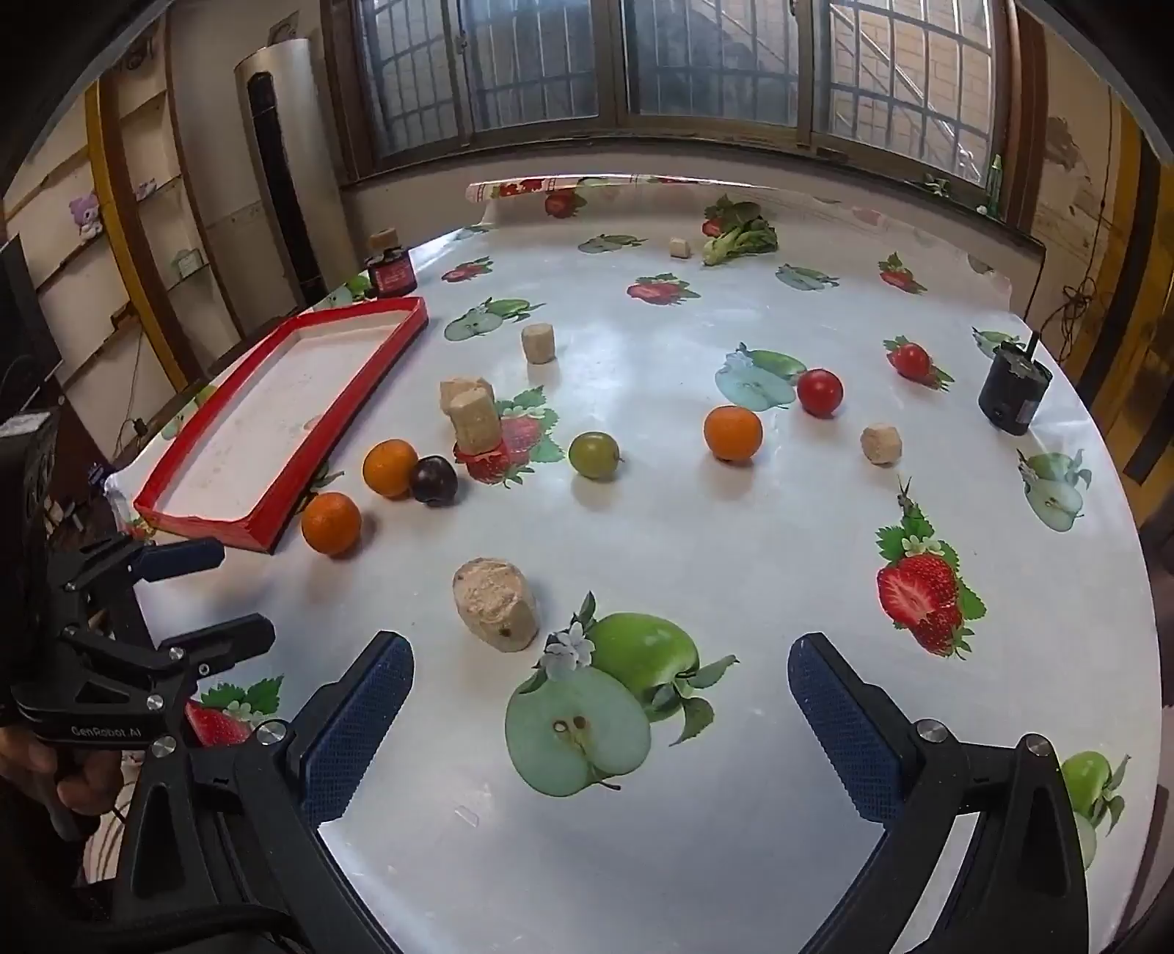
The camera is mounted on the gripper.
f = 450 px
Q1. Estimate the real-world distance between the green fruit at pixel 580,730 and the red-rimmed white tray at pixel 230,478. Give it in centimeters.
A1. 34.1 cm.

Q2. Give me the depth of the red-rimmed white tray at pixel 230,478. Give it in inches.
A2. 11.2 in.

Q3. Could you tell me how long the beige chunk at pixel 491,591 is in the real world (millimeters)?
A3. 45 mm.

